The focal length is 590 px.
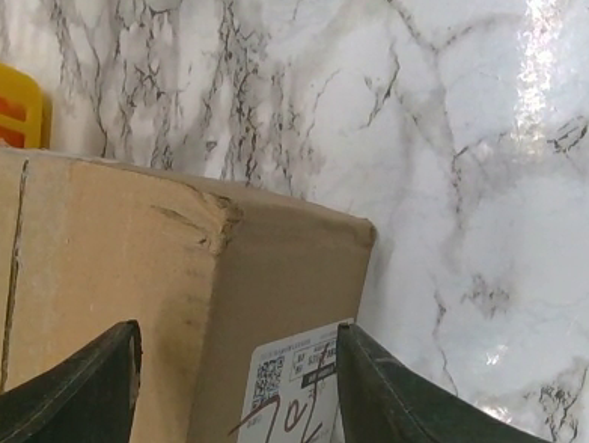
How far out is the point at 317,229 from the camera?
193 millimetres

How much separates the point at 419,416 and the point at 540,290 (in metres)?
0.140

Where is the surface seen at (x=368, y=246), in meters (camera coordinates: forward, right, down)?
(0.235, 0.029, 0.010)

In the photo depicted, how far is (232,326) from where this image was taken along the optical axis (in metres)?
0.158

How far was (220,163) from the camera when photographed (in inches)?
10.91

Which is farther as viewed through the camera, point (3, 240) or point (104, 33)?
point (104, 33)

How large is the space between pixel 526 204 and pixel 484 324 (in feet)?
0.150

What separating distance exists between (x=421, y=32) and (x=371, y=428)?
6.91 inches

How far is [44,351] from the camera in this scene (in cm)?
17.9

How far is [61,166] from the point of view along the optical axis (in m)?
0.177

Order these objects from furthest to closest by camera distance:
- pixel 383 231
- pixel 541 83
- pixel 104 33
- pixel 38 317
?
pixel 104 33 > pixel 383 231 > pixel 541 83 > pixel 38 317

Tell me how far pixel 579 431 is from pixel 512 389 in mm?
25

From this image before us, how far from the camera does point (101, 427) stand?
108 mm

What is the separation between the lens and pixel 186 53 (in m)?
0.290

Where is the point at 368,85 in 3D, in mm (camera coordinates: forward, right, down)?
(244, 29, -55)

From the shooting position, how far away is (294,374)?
19.7 centimetres

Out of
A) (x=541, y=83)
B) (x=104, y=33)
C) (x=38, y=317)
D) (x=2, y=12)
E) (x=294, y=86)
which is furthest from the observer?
(x=2, y=12)

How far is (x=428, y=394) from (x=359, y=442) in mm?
24

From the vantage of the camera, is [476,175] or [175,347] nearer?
[175,347]

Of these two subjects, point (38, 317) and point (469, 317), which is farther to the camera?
point (469, 317)

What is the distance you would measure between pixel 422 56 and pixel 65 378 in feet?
0.605

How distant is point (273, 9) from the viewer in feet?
0.876

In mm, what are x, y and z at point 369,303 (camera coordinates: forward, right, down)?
(239, 30, 33)
